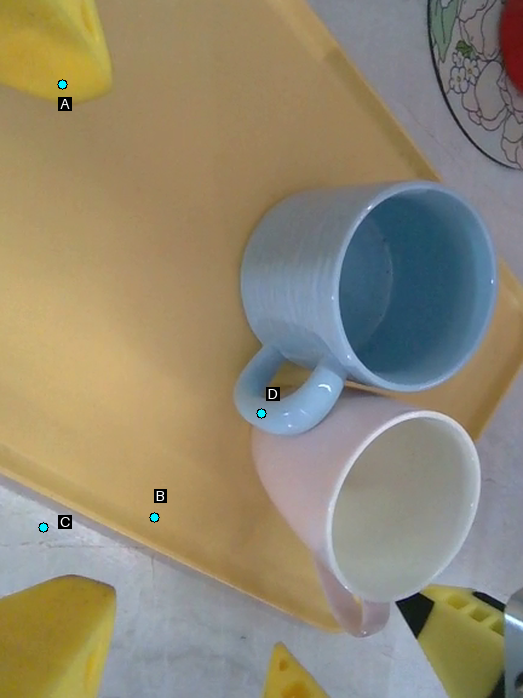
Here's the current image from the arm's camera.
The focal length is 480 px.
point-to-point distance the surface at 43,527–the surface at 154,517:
5.4 centimetres
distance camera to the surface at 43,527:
23.6 centimetres
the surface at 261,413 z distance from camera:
21.3 centimetres
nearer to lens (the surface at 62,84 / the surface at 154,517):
The surface at 62,84
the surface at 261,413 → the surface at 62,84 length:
15.3 centimetres
